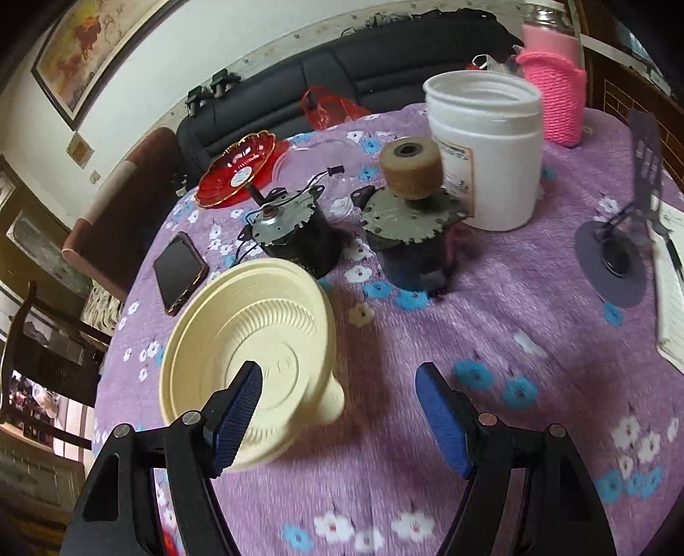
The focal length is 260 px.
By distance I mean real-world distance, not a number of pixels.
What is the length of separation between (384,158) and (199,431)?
0.145 meters

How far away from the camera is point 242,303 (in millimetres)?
202

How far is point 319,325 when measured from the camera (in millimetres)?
138

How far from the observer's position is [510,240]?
0.537ft

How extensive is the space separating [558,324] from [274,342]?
205 millimetres

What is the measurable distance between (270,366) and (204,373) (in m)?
0.059

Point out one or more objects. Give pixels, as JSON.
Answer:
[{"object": "cream bowl", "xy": [252, 355]}]

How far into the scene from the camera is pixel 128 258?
0.983 m

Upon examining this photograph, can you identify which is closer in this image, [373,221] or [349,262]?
[373,221]

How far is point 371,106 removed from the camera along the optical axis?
898 mm

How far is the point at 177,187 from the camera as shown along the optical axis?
3.867 feet

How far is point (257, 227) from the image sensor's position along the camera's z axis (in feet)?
0.646

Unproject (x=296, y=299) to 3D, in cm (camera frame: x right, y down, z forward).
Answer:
(-2.8, 0.3, 18.0)

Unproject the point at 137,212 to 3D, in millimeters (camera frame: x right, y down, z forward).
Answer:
(-1032, -424, 1013)

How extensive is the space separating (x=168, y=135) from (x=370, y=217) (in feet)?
5.732

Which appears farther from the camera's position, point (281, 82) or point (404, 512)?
point (281, 82)

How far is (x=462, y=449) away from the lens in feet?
0.203

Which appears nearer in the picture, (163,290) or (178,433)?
(178,433)
